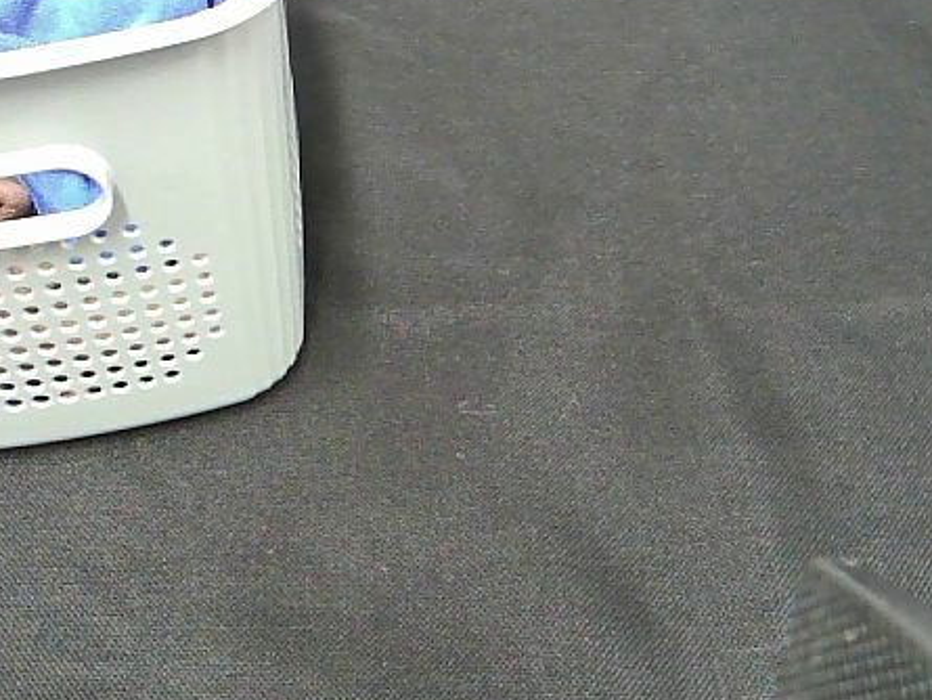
From the end effector fingertips to the pale perforated basket at pixel (32, 302) it is 27.9cm.
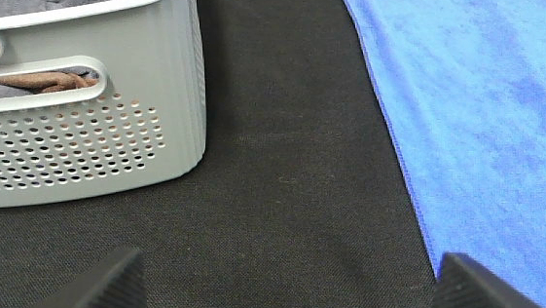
From the end effector fingertips to the grey perforated basket at pixel (91, 133) it is 28.8cm.
